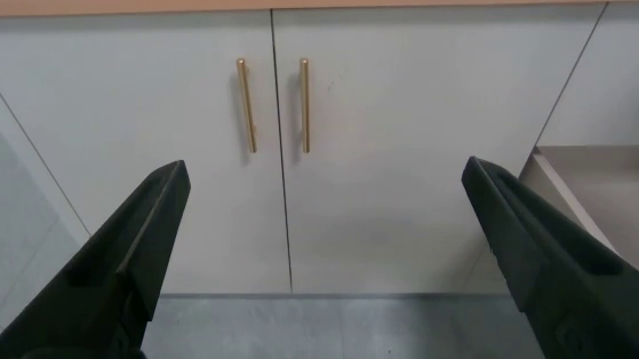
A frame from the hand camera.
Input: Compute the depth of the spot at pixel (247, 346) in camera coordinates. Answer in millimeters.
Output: 918 millimeters.
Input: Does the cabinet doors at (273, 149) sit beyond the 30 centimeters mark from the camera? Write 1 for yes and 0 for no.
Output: 1
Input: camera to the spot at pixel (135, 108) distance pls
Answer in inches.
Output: 20.9 inches.
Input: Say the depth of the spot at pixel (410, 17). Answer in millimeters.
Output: 465 millimeters.
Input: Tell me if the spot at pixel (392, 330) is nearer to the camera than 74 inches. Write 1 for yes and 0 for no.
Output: 1
